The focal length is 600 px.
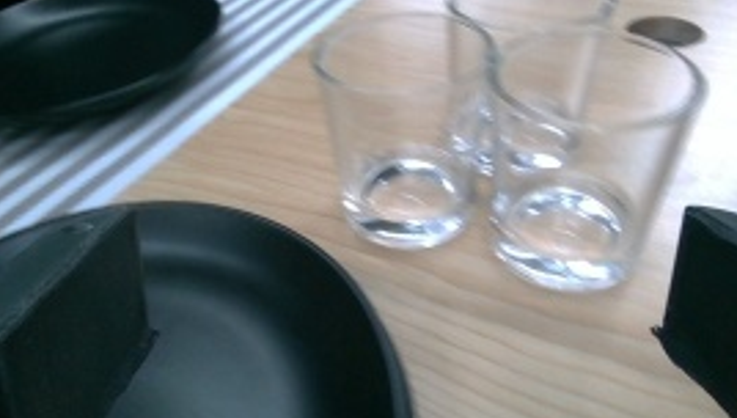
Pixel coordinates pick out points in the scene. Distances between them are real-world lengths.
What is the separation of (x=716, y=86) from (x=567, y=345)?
22.1 cm

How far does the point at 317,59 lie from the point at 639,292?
0.162m

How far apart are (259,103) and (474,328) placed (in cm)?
21.4

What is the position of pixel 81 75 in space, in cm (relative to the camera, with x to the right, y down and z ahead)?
(-20.5, -9.5, 41.7)

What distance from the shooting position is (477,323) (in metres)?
0.241

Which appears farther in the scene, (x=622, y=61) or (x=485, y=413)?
(x=622, y=61)

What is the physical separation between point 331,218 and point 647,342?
0.483 feet

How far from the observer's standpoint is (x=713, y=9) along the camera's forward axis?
0.434m

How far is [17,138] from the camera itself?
37.0 cm

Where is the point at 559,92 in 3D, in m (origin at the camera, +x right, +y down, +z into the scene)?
(0.084, -0.051, 0.262)

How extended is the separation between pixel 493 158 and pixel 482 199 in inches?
2.45

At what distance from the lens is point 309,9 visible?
0.489 meters

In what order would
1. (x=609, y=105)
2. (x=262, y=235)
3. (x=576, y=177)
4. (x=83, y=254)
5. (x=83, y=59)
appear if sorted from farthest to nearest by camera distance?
1. (x=83, y=59)
2. (x=609, y=105)
3. (x=262, y=235)
4. (x=576, y=177)
5. (x=83, y=254)

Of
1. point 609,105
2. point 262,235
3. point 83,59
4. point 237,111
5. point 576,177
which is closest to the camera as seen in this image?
point 576,177

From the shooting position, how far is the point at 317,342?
211 mm

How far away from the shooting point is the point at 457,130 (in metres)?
0.233

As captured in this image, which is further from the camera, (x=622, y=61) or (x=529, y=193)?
(x=622, y=61)

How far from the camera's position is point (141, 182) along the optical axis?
0.326 meters

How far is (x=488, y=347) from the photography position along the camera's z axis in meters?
0.231

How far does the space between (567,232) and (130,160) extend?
0.246 meters

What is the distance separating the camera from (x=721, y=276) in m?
0.076

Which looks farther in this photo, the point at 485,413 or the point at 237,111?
the point at 237,111

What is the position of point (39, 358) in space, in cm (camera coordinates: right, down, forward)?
(-3.6, 1.6, 6.4)
